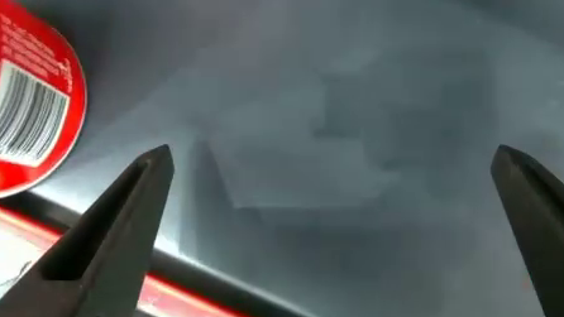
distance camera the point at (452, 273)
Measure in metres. About 0.150 metres
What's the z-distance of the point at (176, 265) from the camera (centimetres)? About 14.6 centimetres
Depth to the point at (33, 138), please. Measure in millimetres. About 128 millimetres
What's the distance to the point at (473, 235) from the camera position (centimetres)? About 15.3 centimetres
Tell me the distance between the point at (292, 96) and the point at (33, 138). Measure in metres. About 0.086 metres
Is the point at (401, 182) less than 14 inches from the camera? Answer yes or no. Yes
